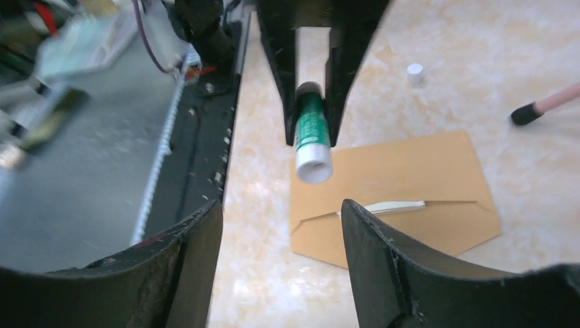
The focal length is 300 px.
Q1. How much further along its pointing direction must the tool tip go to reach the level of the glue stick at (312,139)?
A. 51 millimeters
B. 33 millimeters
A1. B

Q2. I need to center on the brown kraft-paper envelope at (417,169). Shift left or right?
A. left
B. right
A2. B

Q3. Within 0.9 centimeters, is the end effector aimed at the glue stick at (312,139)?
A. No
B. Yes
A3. A

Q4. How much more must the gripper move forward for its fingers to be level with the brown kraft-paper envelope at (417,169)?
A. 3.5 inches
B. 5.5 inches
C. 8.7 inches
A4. B

